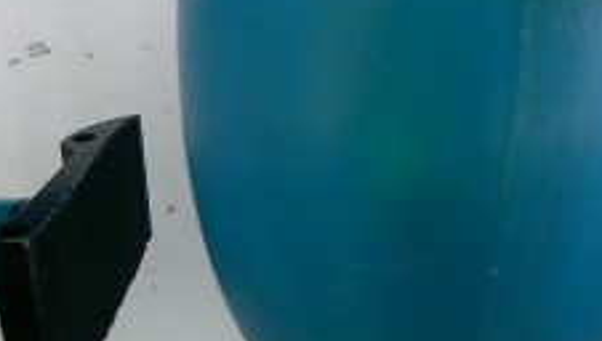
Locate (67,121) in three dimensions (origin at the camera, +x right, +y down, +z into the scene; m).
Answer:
(-0.086, -0.018, 0.213)

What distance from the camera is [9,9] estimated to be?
0.732 feet

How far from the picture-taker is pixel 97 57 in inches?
8.60

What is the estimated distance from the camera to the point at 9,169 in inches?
8.22

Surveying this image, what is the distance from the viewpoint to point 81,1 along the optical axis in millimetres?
224

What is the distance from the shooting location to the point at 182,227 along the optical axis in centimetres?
20.4

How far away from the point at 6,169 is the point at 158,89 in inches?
2.41

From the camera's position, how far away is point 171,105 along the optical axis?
0.21 metres

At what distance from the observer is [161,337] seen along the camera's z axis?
19.6 cm

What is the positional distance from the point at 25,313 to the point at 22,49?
17.9 centimetres

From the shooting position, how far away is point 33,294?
0.226 feet

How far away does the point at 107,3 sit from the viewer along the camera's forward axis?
224 mm

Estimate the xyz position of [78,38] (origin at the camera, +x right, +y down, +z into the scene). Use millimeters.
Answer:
(-87, -51, 220)

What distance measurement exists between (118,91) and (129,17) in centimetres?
3.1

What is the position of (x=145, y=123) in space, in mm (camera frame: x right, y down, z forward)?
(-58, -17, 213)
